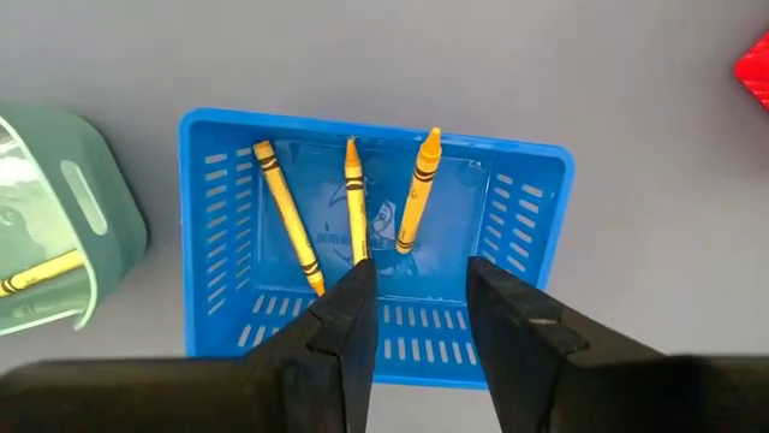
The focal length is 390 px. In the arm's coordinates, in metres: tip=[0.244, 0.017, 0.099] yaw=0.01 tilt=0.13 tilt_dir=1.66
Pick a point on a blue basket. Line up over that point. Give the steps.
Blue basket: at (493, 218)
Where the gripper would land: (410, 219)
Gap right in the image ≈ 0.044 m
Gap up in the image ≈ -0.004 m
Image right, in the arm's axes = (cos(yaw), sin(yaw)) = (cos(0.01), sin(0.01)) = (1.000, 0.010)
Image up, in the arm's axes = (-sin(yaw), cos(yaw)) = (-0.010, 1.000)
Move = gap right · image right + gap up · image up = 0.044 · (1.000, 0.010) + (-0.004) · (-0.010, 1.000) = (0.044, -0.004) m
Target = tip + move = (0.244, 0.017) + (0.044, -0.004) = (0.288, 0.013) m
Distance to move = √(0.044² + (-0.004)²) = 0.044 m
Lined up to begin with (within 0.02 m)? 0.044 ≥ 0.02, so no
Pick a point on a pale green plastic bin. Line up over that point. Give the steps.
Pale green plastic bin: at (67, 206)
Where the gripper would land: (410, 219)
Gap right in the image ≈ -0.135 m
Gap up in the image ≈ 0.011 m
Image right, in the arm's axes = (cos(yaw), sin(yaw)) = (cos(0.01), sin(0.01)) = (1.000, 0.010)
Image up, in the arm's axes = (-sin(yaw), cos(yaw)) = (-0.010, 1.000)
Move = gap right · image right + gap up · image up = -0.135 · (1.000, 0.010) + 0.011 · (-0.010, 1.000) = (-0.135, 0.010) m
Target = tip + move = (0.244, 0.017) + (-0.135, 0.010) = (0.109, 0.027) m
Distance to move = √((-0.135)² + 0.010²) = 0.135 m
Lined up to begin with (within 0.02 m)? 0.135 ≥ 0.02, so no
